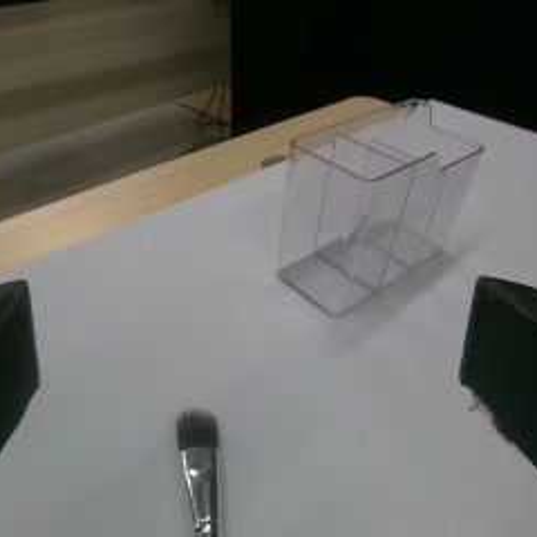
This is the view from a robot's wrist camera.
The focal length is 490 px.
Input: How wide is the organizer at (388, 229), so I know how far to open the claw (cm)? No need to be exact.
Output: The organizer at (388, 229): about 15 cm.
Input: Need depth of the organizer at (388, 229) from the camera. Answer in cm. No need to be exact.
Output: That's 29 cm.
